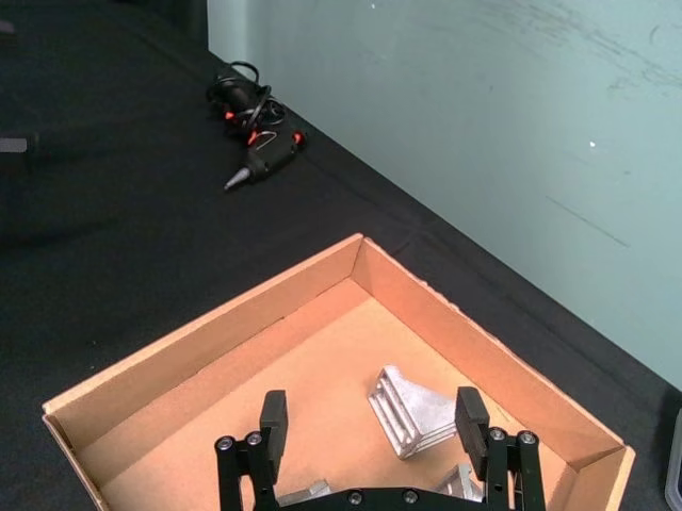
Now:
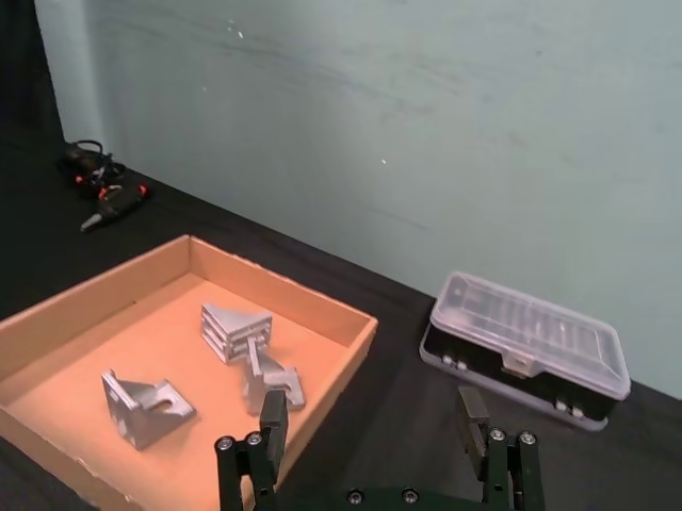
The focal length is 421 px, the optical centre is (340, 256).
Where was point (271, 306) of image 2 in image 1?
[457, 361]
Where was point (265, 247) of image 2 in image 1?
[442, 253]
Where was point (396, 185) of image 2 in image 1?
[600, 180]
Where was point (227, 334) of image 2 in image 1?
[417, 431]
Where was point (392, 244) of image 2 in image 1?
[564, 249]
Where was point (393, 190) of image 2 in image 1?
[593, 184]
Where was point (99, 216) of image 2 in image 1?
[247, 172]
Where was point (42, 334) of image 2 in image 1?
[173, 367]
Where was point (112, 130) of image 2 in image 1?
[255, 39]
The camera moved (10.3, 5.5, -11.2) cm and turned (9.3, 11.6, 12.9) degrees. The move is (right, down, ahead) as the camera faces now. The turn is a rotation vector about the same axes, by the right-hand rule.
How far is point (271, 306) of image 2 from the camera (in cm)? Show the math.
Match in image 1: (457, 361)
Lens distortion: small
Without the rotation = (457, 361) rotated by (-9.3, -11.6, -12.9) degrees = (401, 411)
Disparity in x = 401 - 271 = 130 px
Pixels from centre = 401 - 340 = 61 px
Depth = (focal length * move right - pixels from centre * move ahead) / disparity = (421 * 10.3 - 61 * (-11.2)) / 130 = (4336.3 - (-683.2)) / 130 = 5019.5 / 130 = 38.6 cm
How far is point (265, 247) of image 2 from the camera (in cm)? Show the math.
Match in image 1: (442, 253)
Lens distortion: small
Without the rotation = (442, 253) rotated by (-9.3, -11.6, -12.9) degrees = (360, 308)
Disparity in x = 360 - 265 = 95 px
Pixels from centre = 360 - 340 = 20 px
Depth = (focal length * move right - pixels from centre * move ahead) / disparity = (421 * 10.3 - 20 * (-11.2)) / 95 = (4336.3 - (-224)) / 95 = 4560.3 / 95 = 48.0 cm
